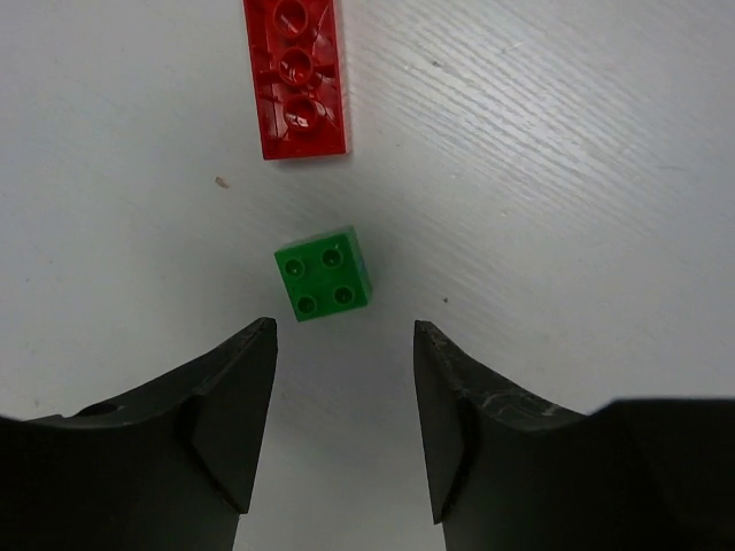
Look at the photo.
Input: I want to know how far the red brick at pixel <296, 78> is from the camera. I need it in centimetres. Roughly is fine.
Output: 17 centimetres
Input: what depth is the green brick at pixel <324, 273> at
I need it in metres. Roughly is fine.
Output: 0.18 metres
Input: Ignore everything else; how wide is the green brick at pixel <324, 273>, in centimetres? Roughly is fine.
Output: 3 centimetres
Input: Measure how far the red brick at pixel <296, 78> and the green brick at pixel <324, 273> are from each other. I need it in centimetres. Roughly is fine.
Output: 7 centimetres
